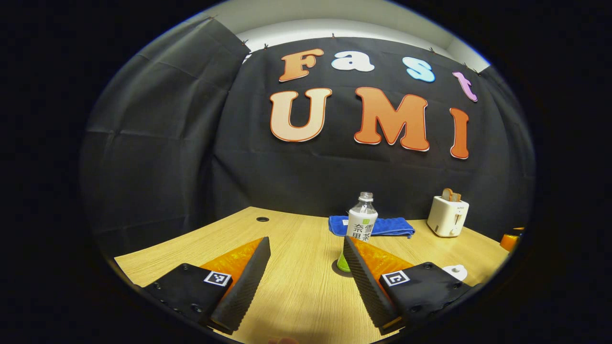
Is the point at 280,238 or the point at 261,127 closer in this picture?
the point at 280,238

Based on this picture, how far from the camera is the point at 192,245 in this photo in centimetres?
30.7

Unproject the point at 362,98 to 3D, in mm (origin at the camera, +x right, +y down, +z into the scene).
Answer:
(306, -466, 686)

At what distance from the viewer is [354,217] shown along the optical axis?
0.287 metres

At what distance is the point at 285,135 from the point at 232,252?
718mm

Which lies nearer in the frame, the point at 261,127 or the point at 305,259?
the point at 305,259

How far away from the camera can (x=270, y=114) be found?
0.795 m

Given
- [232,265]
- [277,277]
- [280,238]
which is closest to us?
[232,265]

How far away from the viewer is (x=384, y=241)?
0.488 m

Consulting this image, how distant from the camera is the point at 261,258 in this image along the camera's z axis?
11.5cm

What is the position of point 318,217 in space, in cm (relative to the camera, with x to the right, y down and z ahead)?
(6.8, 24.8, 75.6)

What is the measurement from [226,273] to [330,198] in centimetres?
69.6

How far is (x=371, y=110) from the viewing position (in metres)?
0.685

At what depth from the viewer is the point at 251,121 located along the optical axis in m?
0.811

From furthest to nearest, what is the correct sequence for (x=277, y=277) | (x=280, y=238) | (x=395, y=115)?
(x=395, y=115), (x=280, y=238), (x=277, y=277)

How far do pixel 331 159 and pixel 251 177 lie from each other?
44.6cm

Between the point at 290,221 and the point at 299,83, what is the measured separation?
33.06 inches

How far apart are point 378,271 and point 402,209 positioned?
80.0 cm

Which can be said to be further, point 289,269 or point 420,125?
point 420,125

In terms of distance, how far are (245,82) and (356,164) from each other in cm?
93.3

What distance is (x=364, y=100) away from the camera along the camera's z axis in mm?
685

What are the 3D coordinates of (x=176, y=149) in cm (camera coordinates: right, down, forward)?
(-68.6, -15.7, 59.4)

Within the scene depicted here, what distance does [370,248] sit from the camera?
0.112 metres
